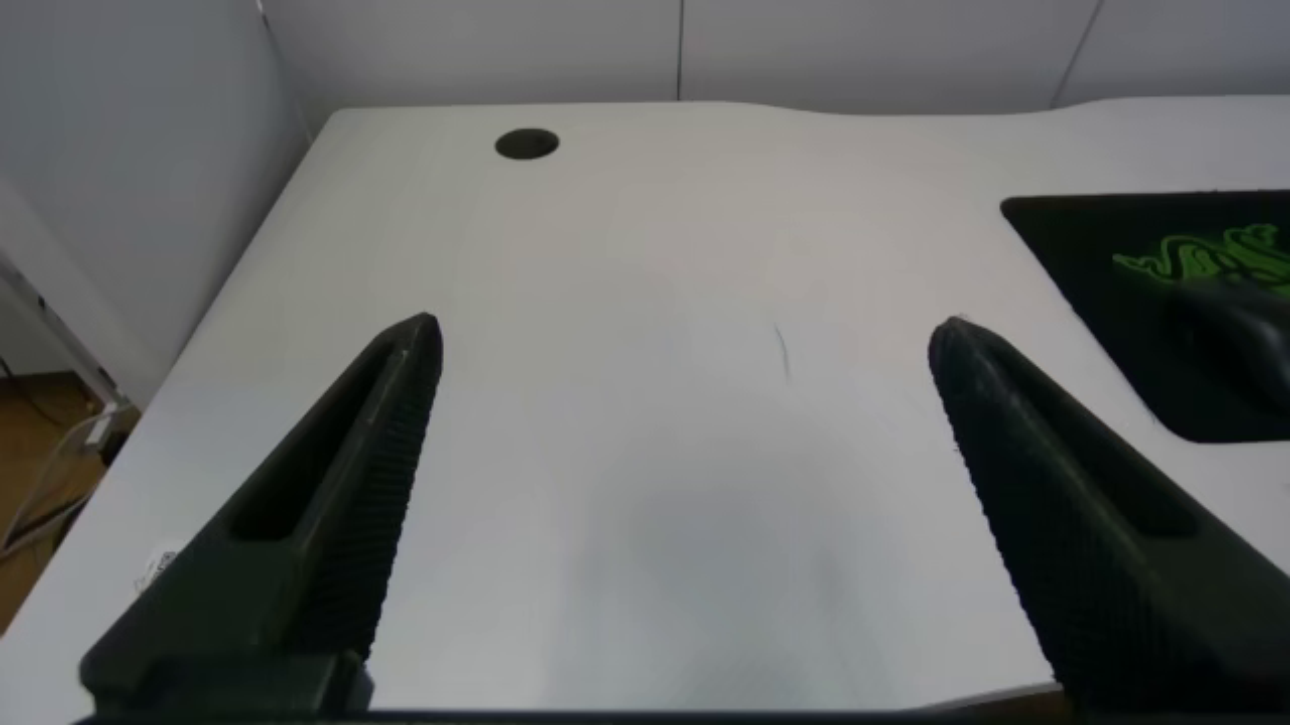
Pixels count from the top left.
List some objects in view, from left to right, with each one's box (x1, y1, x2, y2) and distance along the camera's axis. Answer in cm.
1. black mouse pad: [1002, 191, 1290, 443], 48.1 cm
2. black computer mouse: [1167, 278, 1290, 415], 39.8 cm

